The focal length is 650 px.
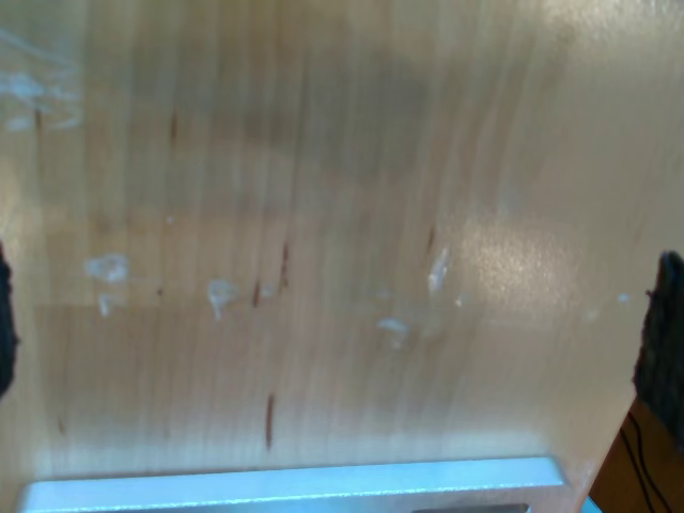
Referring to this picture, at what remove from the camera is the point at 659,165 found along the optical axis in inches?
4.99

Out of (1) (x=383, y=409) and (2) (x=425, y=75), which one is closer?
(2) (x=425, y=75)

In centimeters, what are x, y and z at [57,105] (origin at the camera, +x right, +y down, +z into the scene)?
(-4.5, -2.3, 10.1)

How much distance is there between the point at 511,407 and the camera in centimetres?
15.3

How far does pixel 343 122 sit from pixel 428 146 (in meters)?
0.016

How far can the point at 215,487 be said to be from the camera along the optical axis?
0.474ft

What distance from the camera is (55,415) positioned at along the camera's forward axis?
13.1cm

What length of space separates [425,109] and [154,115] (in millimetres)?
45

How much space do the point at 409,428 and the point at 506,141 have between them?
7.0 cm

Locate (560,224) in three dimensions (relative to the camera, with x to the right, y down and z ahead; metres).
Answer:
(0.042, -0.006, 0.129)

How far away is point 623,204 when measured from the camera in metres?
0.130

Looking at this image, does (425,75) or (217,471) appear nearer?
(425,75)

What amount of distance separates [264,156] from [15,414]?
2.85 inches

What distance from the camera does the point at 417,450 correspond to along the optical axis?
6.08 inches

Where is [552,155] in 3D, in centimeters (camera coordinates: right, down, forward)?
(3.7, -1.8, 12.1)

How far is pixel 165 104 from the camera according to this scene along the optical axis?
10.4cm

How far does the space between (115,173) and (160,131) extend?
0.011 meters

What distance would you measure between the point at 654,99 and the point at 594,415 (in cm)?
7.8

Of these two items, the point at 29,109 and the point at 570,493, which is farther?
the point at 570,493

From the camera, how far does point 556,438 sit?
0.161 metres

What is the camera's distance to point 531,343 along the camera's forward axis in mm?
144
